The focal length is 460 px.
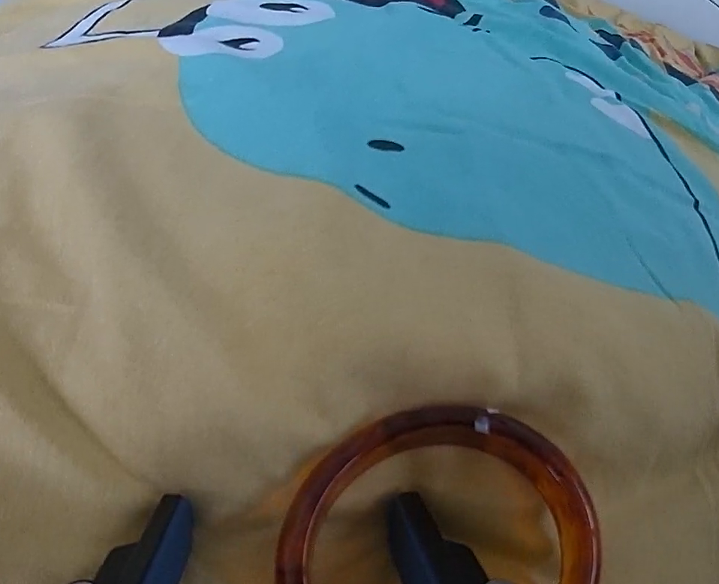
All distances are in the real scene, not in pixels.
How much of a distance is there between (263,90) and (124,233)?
10.3 cm

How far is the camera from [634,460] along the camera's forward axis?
0.337 ft

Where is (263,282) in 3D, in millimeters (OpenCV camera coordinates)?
(-25, -3, 120)

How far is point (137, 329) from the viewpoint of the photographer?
105mm

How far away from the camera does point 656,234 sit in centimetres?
17.4

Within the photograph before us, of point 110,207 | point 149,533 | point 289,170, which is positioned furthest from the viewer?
point 289,170

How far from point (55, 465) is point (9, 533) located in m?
0.020

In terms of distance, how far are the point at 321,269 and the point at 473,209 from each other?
0.200ft

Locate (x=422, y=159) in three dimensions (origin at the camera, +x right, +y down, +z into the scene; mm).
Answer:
(24, -51, 170)

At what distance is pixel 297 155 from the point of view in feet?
0.524

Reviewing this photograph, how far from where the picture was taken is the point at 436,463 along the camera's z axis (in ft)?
0.317

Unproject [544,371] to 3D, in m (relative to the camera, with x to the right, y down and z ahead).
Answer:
(0.049, 0.019, 0.114)

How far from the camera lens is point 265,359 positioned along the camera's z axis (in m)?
0.106

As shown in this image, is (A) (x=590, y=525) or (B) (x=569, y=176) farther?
(B) (x=569, y=176)

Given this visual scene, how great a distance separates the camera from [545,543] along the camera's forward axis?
0.291ft

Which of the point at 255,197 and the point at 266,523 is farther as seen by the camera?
the point at 255,197

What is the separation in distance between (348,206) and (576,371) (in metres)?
0.083

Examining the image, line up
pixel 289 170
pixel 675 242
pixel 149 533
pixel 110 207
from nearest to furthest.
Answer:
pixel 149 533 → pixel 110 207 → pixel 289 170 → pixel 675 242

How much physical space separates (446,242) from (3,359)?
130 millimetres

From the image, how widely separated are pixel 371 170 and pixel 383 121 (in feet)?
0.130

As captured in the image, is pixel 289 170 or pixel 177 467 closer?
pixel 177 467

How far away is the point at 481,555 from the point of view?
0.087 m

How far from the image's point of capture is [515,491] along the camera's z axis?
95mm
